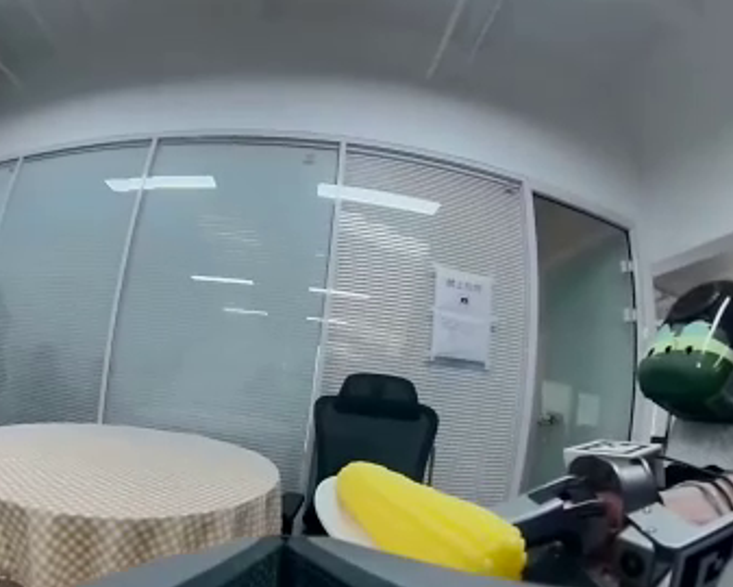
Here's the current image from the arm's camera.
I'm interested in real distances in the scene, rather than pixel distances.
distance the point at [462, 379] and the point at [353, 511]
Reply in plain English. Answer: The vector from the point at [462, 379] to the point at [353, 511] has a length of 1.59 metres.
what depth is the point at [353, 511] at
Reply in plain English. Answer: The point at [353, 511] appears at a camera distance of 0.17 metres.
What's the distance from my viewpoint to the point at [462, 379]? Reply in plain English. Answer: The z-distance from the camera to the point at [462, 379] is 1.65 metres.
